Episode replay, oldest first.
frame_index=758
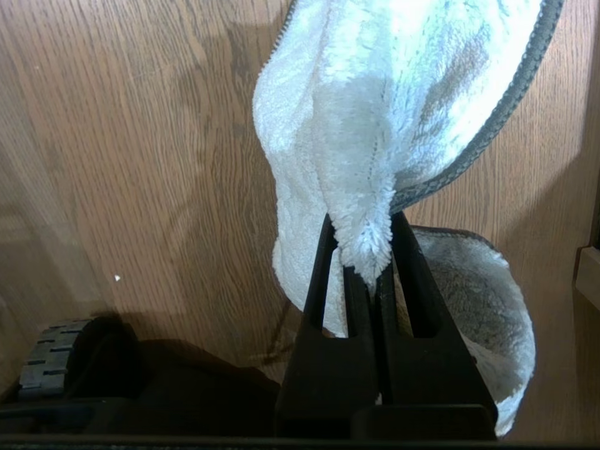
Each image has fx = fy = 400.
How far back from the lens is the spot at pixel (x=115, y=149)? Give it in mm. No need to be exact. 465 millimetres
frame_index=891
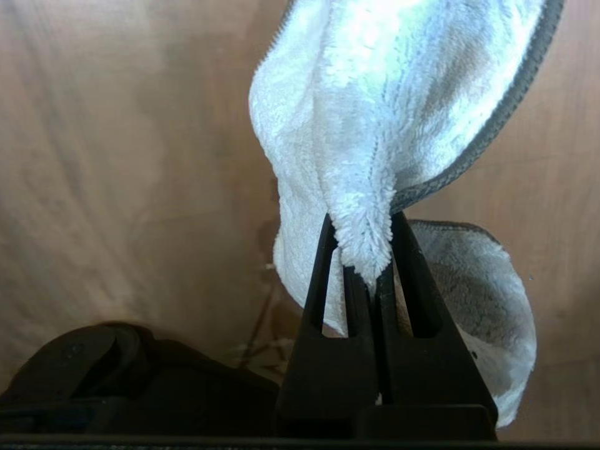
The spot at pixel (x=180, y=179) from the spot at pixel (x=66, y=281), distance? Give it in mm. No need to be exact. 221 millimetres
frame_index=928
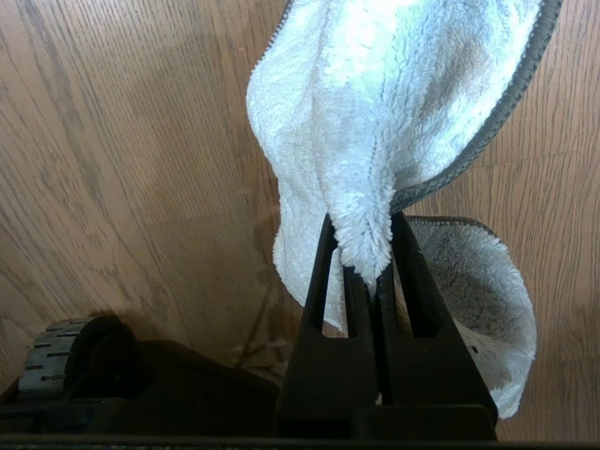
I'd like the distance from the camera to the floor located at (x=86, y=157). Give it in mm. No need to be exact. 470 millimetres
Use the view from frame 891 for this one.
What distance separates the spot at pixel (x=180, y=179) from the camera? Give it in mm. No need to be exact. 477 millimetres
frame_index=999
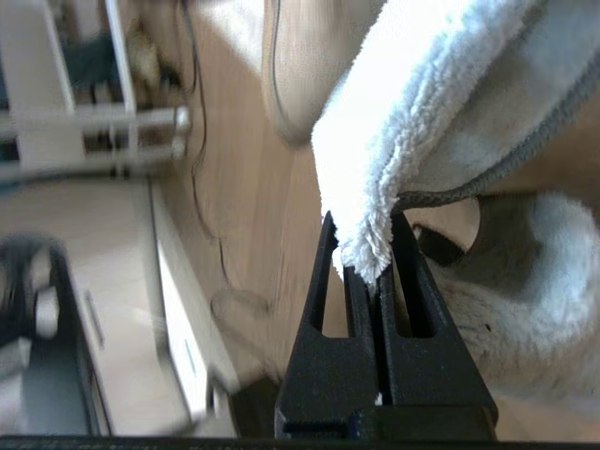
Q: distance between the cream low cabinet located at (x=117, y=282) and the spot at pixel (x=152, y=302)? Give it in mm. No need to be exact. 220 millimetres
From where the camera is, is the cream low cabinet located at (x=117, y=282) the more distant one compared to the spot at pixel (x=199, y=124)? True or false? true
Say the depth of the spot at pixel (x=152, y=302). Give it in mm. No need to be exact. 2294 millimetres
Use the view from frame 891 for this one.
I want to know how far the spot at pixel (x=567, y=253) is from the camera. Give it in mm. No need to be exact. 513 millimetres
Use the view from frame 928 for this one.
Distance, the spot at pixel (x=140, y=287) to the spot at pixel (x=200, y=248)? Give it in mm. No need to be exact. 102 millimetres
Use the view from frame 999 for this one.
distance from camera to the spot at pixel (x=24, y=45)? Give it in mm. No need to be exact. 1116 millimetres
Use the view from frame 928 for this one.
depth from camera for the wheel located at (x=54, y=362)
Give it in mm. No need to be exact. 451 millimetres
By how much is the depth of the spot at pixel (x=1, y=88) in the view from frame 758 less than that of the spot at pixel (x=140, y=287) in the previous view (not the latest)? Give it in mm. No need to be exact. 92 millimetres
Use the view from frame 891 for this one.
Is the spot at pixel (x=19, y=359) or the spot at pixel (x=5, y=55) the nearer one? the spot at pixel (x=5, y=55)
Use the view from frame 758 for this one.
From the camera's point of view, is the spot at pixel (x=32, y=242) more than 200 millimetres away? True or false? true
